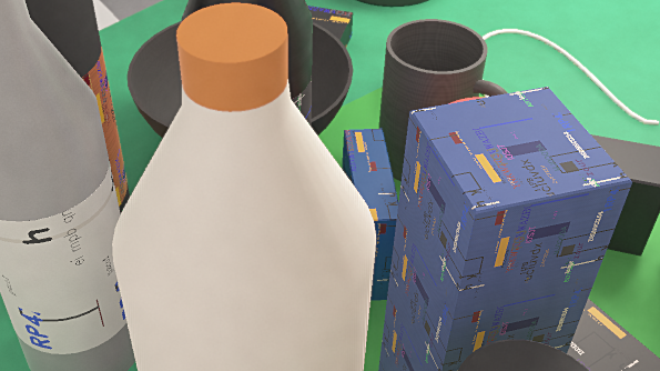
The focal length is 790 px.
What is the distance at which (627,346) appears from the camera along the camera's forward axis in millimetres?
474

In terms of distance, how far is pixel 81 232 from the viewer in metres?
0.400

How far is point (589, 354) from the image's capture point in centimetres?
46.9

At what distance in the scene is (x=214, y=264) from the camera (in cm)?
22.7

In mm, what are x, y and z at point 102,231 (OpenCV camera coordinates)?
(-121, 25, 414)

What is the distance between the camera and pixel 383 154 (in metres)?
0.533

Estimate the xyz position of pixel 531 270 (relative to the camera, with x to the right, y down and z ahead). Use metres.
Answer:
(0.087, 0.037, 0.353)

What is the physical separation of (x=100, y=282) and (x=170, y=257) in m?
0.218

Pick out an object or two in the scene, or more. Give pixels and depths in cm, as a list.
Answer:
- box (490, 239): 32.9 cm
- bottle (245, 251): 22.6 cm

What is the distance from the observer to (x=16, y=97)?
34.5 cm

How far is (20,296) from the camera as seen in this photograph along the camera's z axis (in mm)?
420

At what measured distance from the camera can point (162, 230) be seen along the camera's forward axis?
0.232 metres

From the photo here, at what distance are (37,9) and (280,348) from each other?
26.5cm
